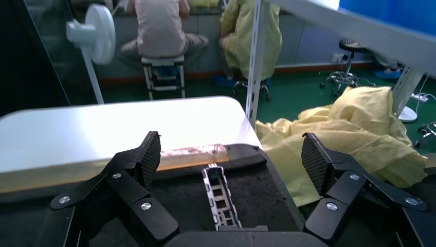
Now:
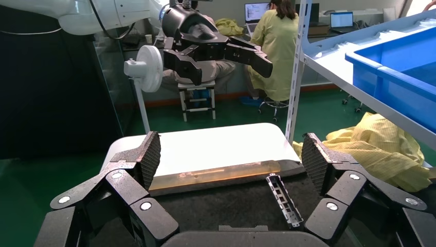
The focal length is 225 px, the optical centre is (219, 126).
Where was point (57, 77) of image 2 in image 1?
out of view
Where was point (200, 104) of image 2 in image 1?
[169, 83]
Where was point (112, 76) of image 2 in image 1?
[62, 46]
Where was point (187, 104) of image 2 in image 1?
[154, 83]
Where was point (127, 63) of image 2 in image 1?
[69, 25]
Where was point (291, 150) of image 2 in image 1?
[250, 131]
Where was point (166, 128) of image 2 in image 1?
hidden
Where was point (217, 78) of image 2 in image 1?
[187, 53]
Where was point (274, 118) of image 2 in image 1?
hidden
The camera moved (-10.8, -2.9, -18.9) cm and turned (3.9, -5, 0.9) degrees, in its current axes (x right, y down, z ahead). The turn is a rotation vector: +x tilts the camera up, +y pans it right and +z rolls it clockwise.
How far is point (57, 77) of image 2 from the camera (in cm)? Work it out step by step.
Match in image 1: out of view, so can't triangulate
Depth ≈ 160.5 cm
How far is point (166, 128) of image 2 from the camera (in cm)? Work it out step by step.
Match in image 1: hidden, so can't triangulate
Depth ≈ 238.1 cm
